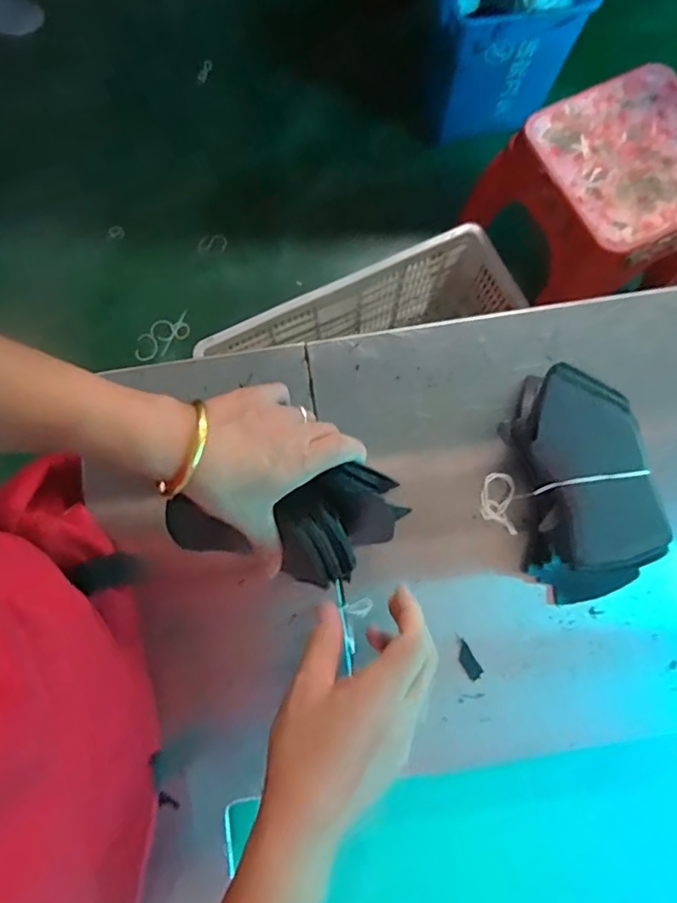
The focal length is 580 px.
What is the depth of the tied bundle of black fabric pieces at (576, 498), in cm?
45.3
